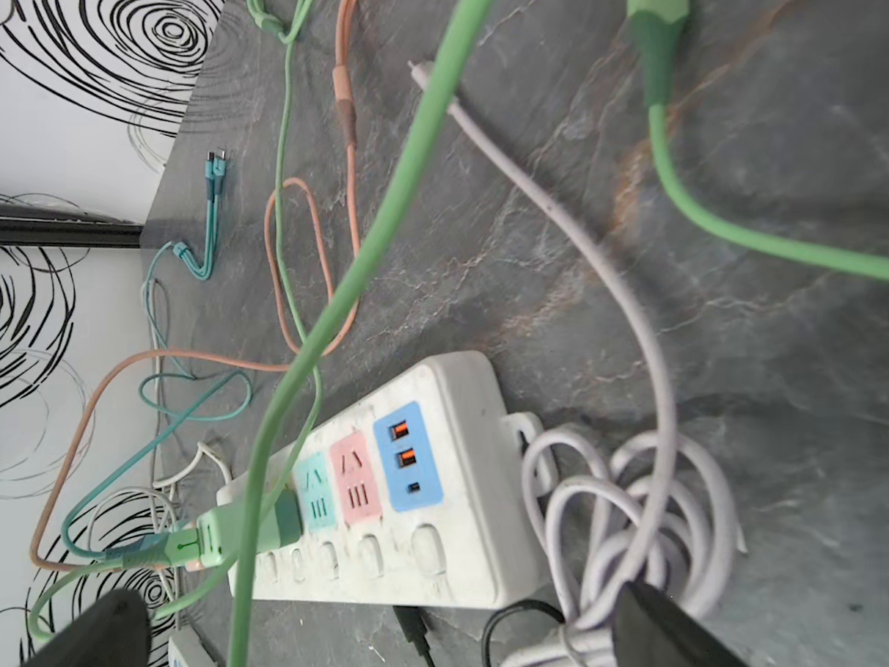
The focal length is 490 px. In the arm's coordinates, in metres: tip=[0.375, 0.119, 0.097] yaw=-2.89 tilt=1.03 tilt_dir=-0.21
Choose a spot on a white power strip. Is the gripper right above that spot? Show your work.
White power strip: at (416, 531)
Where the gripper would land: (630, 506)
Error right in the picture: about -0.064 m
Error up in the picture: about -0.025 m
Picture right, in the arm's axes = (cos(yaw), sin(yaw)) = (cos(-2.89), sin(-2.89)) = (-0.969, -0.249)
Picture up, in the arm's axes = (-sin(yaw), cos(yaw)) = (0.249, -0.969)
Move = error right * picture right + error up * picture up = -0.064 * (-0.969, -0.249) + (-0.025) * (0.249, -0.969) = (0.056, 0.040) m
Target = tip + move = (0.375, 0.119) + (0.056, 0.040) = (0.431, 0.159) m
Distance to move = sqrt(0.056^2 + 0.040^2) = 0.069 m
Lined up (within 0.02 m)? 0.069 >= 0.02, so no
